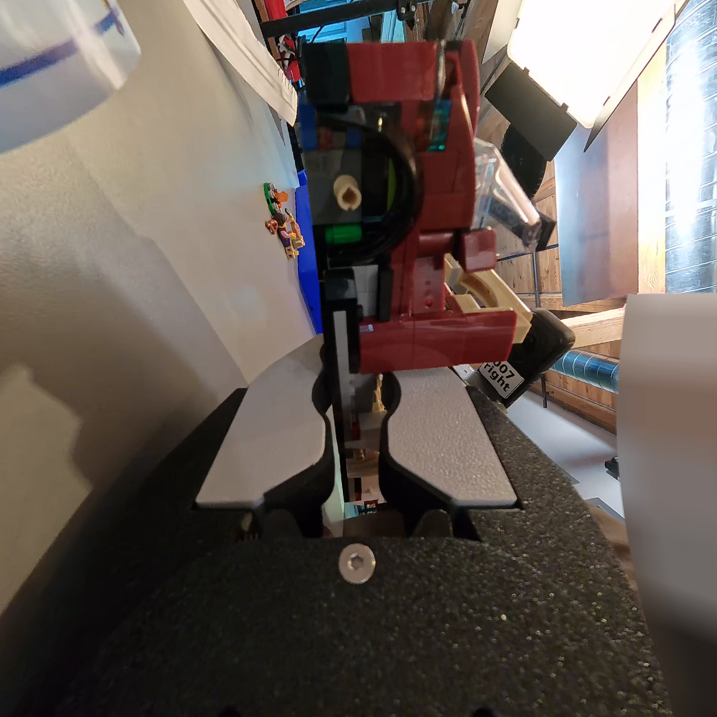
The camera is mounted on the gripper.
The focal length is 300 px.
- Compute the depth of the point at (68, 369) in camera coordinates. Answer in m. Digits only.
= 0.067
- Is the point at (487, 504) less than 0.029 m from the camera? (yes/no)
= No
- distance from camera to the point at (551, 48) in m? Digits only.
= 0.572
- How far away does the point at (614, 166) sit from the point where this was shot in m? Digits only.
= 2.010
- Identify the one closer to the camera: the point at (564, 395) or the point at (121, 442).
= point at (121, 442)
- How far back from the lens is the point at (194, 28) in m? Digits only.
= 0.190
